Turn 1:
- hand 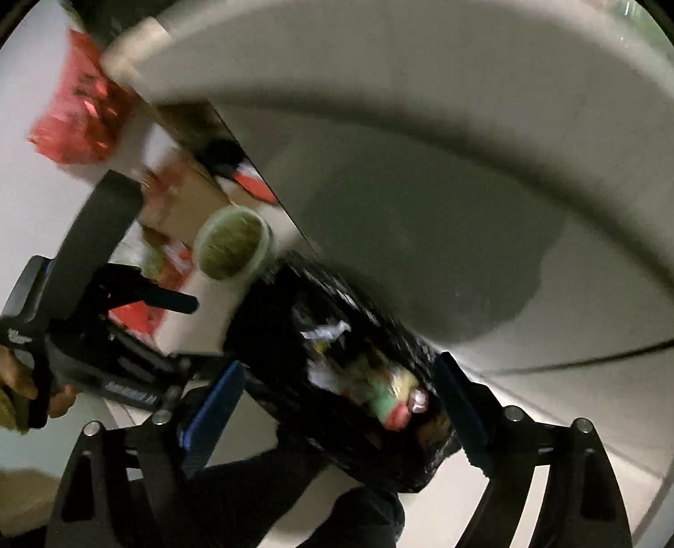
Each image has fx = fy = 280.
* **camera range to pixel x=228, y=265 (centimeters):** 92.9
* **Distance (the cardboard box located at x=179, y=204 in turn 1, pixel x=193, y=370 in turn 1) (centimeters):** 86.8
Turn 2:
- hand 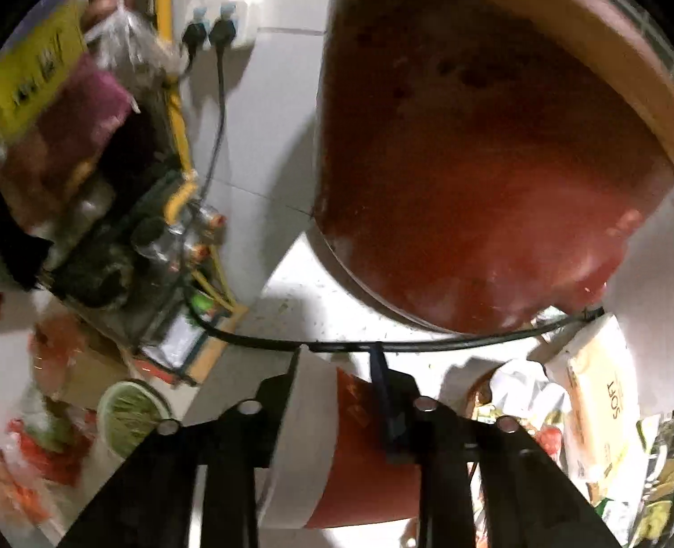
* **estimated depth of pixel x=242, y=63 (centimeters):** 25.4
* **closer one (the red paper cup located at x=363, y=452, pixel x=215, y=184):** red paper cup located at x=363, y=452
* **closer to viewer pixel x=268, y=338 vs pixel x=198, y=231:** pixel x=268, y=338
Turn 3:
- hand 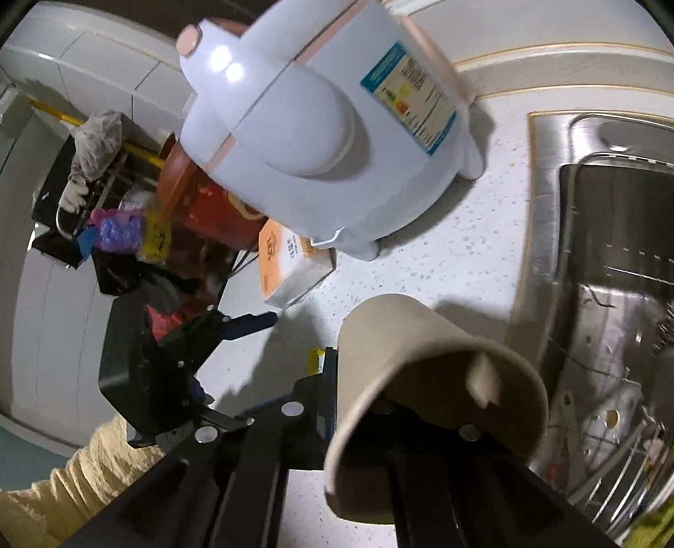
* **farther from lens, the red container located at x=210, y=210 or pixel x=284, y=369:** red container located at x=210, y=210
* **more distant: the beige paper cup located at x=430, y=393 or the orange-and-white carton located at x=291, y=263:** orange-and-white carton
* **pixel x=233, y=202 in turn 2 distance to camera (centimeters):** 48.0
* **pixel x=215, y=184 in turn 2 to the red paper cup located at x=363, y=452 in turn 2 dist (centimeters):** 49.6
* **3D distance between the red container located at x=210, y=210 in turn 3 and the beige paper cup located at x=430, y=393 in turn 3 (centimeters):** 35.8
